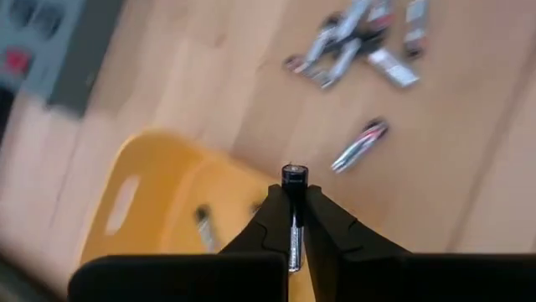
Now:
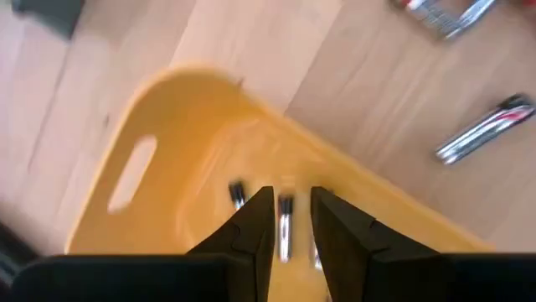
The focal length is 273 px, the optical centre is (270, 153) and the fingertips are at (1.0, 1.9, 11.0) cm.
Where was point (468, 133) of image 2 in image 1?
[349, 149]
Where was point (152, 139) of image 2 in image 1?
[135, 177]
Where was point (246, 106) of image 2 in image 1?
[195, 154]
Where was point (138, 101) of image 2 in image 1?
[121, 153]
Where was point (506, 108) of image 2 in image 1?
[369, 128]
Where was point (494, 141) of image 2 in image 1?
[369, 152]
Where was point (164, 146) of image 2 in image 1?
[144, 183]
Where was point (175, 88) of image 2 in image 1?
[144, 143]
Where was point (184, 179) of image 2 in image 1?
[164, 210]
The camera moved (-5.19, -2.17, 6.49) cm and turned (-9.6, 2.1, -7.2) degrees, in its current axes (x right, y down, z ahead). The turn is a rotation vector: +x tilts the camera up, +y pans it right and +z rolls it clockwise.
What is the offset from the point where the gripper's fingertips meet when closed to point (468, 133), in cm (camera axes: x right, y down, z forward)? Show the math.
In image 1: (349, 149)
Lens distortion: small
Corrected for the turn = (349, 149) rotated by (9.6, -2.1, 7.2) degrees = (342, 113)
Parallax in x = 342 - 468 = -126 px
Pixels from centre = 342 - 270 = 72 px
Depth = (focal length * move right - pixels from centre * move ahead) / parallax = (273 * (-5.19) - 72 * 6.49) / (-126) = (-1416.87 - 467.28) / (-126) = -1884.15 / (-126) = 15.0 cm
Right of the camera ≈ 11.1 cm
Down from the camera ≈ -1.1 cm
From the fingertips = (right, down, depth) - fingertips = (11.1, -1.1, 15.0) - (1.0, 1.9, 11.0) = (10.1, -3.0, 4.0) cm
Is that point where the fingertips would close? no
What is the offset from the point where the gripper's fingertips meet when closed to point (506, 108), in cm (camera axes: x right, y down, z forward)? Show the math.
In image 1: (369, 128)
Lens distortion: small
Corrected for the turn = (369, 128) rotated by (9.6, -2.1, 7.2) degrees = (365, 94)
Parallax in x = 365 - 506 = -141 px
Pixels from centre = 365 - 270 = 95 px
Depth = (focal length * move right - pixels from centre * move ahead) / parallax = (273 * (-5.19) - 95 * 6.49) / (-141) = (-1416.87 - 616.55) / (-141) = -2033.42 / (-141) = 14.4 cm
Right of the camera ≈ 12.6 cm
Down from the camera ≈ -2.4 cm
From the fingertips = (right, down, depth) - fingertips = (12.6, -2.4, 14.4) - (1.0, 1.9, 11.0) = (11.6, -4.3, 3.4) cm
Is that point where the fingertips would close? no
